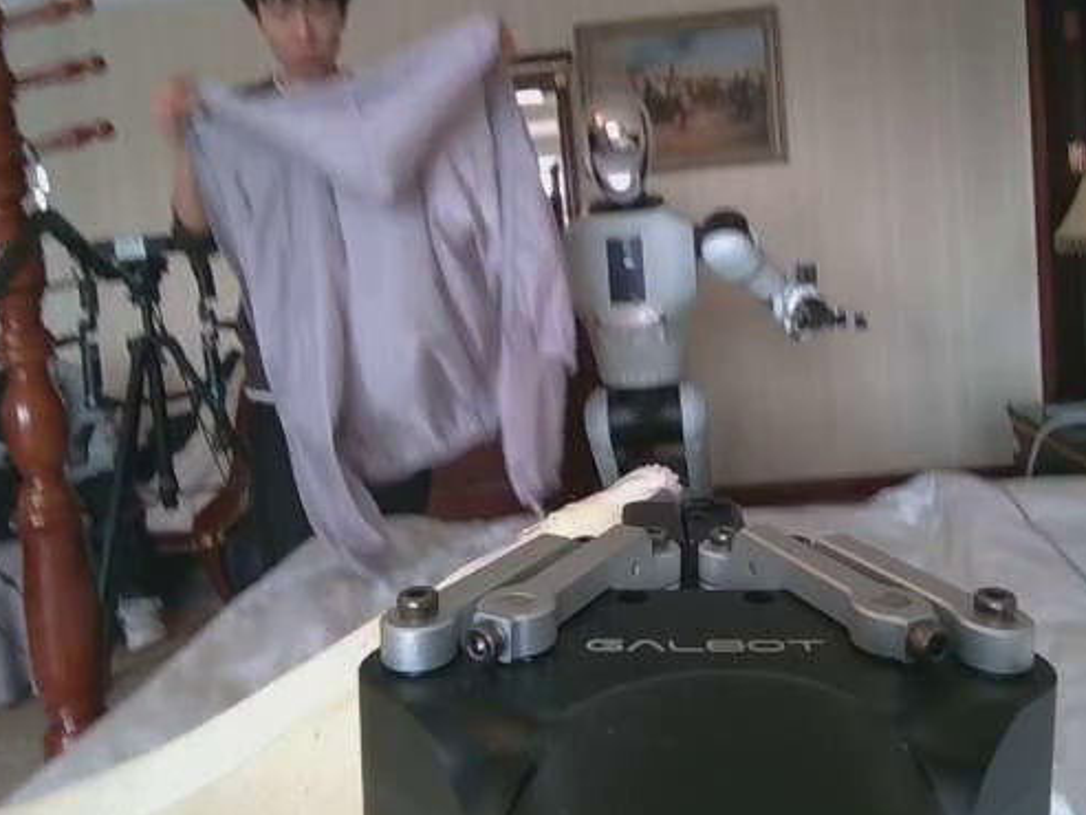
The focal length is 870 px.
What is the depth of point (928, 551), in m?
1.376
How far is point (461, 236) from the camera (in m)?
1.349
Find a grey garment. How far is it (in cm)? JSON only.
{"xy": [386, 234], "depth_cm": 131.2}
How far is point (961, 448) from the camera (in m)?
3.522
